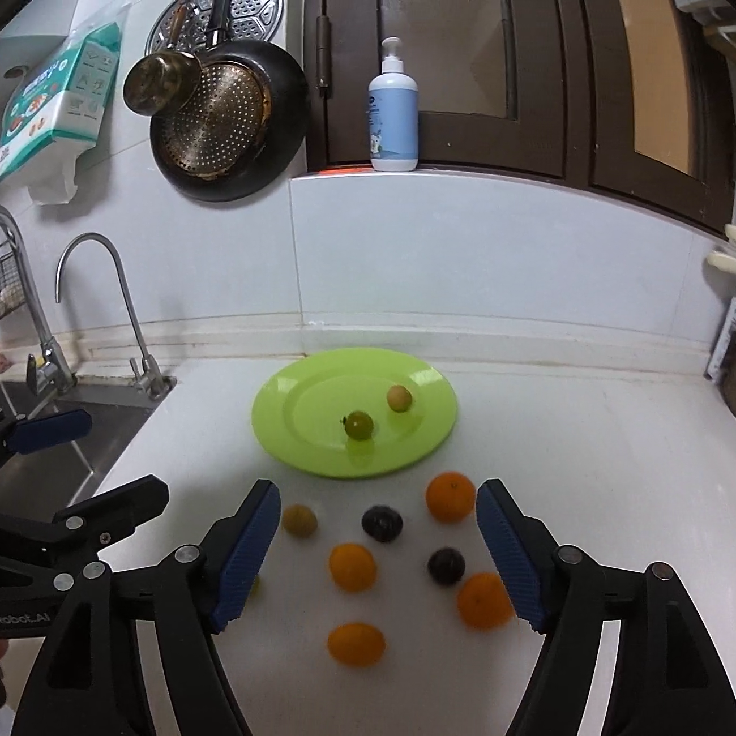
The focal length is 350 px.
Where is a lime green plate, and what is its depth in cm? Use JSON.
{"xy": [306, 448], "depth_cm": 32.4}
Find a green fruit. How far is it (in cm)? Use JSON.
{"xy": [359, 425], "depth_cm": 33.0}
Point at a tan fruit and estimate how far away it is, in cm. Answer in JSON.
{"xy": [399, 398], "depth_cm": 36.4}
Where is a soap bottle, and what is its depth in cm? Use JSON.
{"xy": [393, 108], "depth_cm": 30.5}
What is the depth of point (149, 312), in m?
0.477
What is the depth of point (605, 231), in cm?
35.5
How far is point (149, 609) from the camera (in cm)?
5.8
